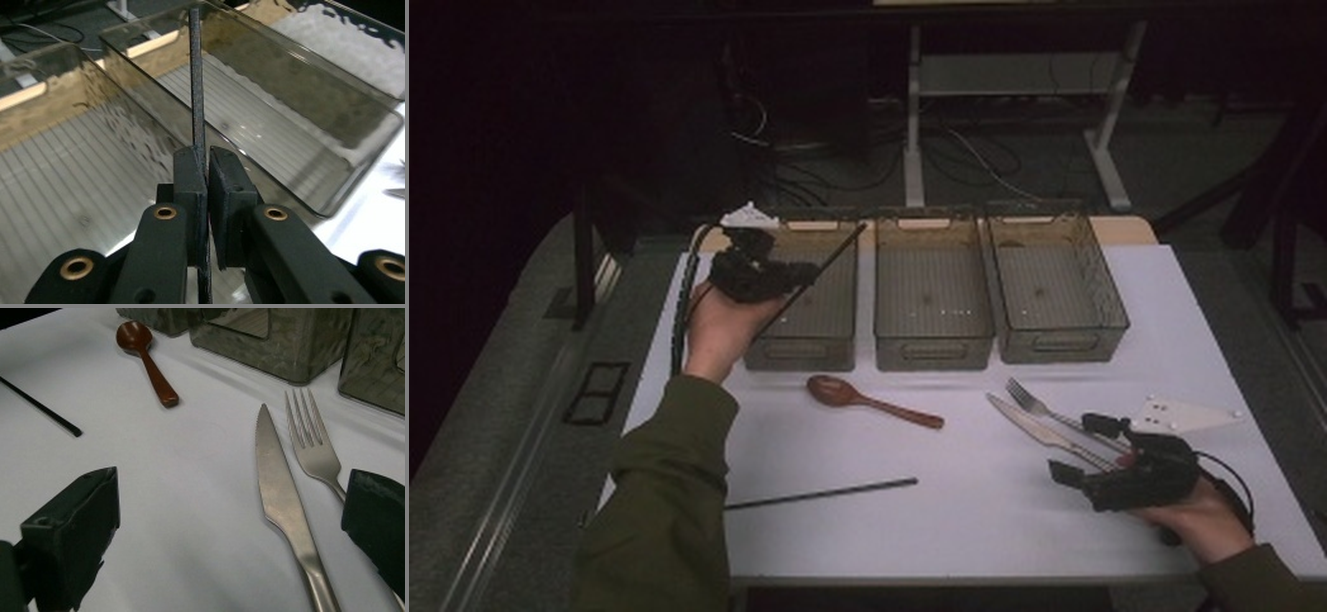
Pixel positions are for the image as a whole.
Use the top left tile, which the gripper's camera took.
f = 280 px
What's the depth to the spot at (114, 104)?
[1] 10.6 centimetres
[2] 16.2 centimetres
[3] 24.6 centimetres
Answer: [3]
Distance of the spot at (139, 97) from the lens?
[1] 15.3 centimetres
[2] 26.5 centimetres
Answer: [2]
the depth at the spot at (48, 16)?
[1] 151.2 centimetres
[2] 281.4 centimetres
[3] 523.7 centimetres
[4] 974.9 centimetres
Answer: [1]
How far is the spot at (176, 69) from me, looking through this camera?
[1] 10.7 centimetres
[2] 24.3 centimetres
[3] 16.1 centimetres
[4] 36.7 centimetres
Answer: [4]
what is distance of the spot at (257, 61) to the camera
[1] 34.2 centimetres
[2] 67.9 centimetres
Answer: [1]
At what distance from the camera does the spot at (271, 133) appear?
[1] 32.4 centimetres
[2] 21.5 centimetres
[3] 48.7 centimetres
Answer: [1]
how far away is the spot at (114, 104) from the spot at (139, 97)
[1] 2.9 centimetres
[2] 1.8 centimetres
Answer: [1]
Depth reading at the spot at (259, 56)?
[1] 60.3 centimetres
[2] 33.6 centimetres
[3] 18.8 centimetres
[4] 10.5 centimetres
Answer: [2]
